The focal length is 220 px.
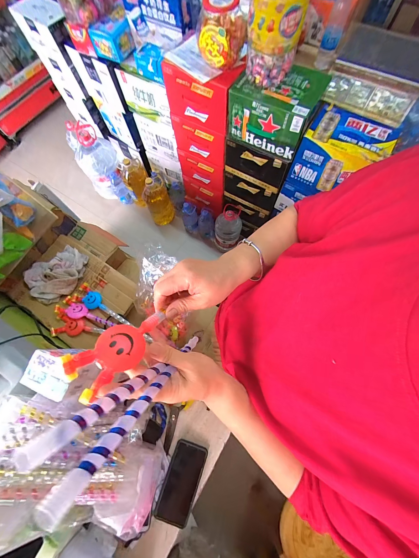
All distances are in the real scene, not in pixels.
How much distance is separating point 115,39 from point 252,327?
1359mm

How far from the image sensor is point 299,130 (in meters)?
0.721

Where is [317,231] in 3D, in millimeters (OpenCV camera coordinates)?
(145, -64, 301)

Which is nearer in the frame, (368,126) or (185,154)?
(368,126)

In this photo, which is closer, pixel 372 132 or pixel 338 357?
pixel 338 357

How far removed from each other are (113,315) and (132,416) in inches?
20.72

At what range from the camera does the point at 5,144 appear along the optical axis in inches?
77.89

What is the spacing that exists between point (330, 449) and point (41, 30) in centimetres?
188.5

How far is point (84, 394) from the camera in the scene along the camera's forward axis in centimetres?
22.3

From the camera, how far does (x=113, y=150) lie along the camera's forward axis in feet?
4.705

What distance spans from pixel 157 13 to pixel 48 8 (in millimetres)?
701

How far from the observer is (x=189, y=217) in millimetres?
1486

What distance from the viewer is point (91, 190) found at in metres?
1.819

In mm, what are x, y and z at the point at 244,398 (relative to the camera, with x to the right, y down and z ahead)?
(48, 163, 305)

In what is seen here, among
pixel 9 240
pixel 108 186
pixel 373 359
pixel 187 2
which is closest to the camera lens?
pixel 373 359

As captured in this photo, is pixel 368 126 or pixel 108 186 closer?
pixel 368 126

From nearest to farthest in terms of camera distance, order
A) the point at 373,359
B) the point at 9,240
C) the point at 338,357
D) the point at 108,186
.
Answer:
the point at 373,359, the point at 338,357, the point at 9,240, the point at 108,186

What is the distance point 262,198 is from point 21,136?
239.8cm

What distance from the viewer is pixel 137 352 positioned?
26.9 centimetres

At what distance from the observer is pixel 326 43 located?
2.841ft

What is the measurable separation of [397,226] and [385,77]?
3.007 ft

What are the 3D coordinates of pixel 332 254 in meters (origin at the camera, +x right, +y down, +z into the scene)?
(0.130, -0.026, 0.237)

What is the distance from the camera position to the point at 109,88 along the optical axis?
1149 mm
